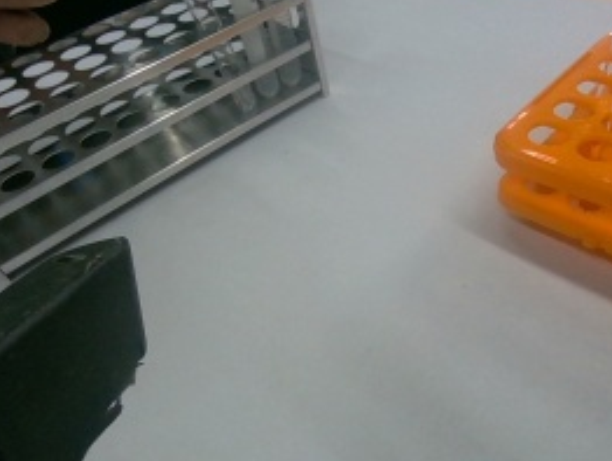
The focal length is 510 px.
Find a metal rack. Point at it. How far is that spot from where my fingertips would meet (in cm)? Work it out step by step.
Where the fingertips would meet: pixel (394, 286), depth ~ 11.2 cm
Metal rack: pixel (120, 125), depth ~ 29.8 cm
Forward = object depth - fingertip depth = 29.8 - 11.2 = 18.6 cm
Right of the fingertips ~ -14.7 cm
Down from the fingertips ~ -8.4 cm
Total distance = sqrt(forward**2 + right**2 + down**2) = sqrt(18.6**2 + (-14.7)**2 + (-8.4)**2) = 25.2 cm
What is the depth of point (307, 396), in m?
0.205
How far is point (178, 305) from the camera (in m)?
0.250
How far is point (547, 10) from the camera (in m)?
0.412
